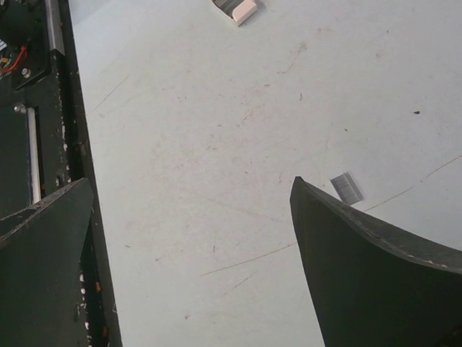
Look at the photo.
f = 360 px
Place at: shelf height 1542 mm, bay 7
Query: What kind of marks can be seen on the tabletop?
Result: Scratches and small specks
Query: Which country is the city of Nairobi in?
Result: Nairobi is in Kenya.
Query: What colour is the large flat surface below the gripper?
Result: White or off-white
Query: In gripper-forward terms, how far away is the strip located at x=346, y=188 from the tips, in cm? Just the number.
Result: 7.9
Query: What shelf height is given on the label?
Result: 1542 mm
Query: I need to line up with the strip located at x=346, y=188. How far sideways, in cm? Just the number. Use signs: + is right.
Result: 12.9
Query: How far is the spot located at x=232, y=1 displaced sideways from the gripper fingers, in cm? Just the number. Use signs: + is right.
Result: 4.7
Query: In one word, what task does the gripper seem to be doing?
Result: Picking
